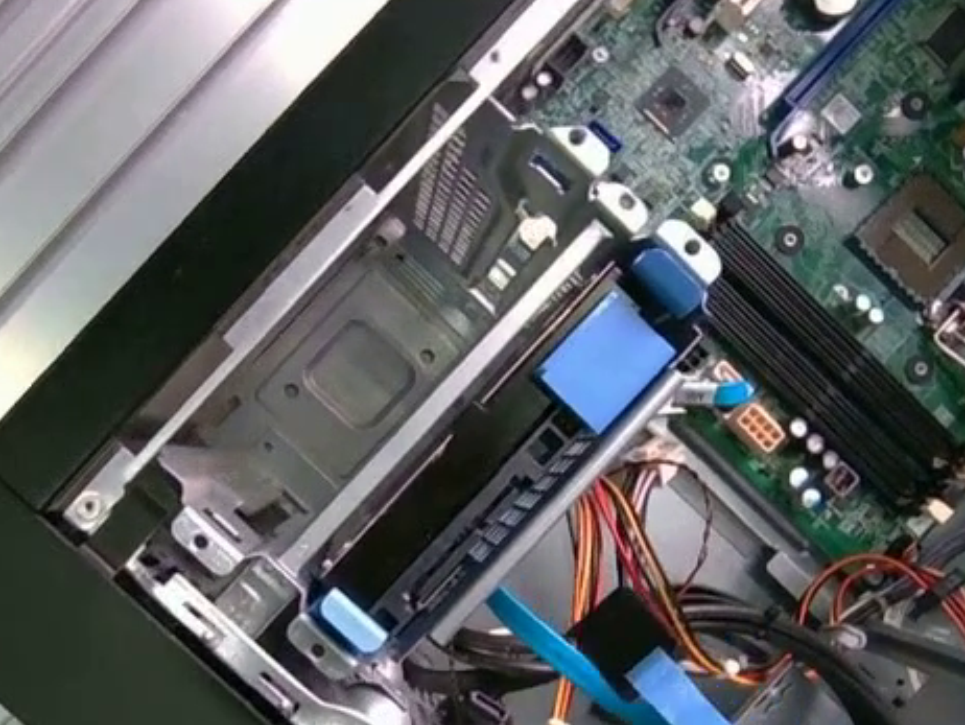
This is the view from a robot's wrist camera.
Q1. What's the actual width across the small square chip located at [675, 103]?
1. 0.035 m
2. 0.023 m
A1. 2

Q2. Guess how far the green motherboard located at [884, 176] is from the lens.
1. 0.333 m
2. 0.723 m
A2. 1

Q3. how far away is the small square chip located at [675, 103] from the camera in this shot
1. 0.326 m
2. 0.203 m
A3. 1

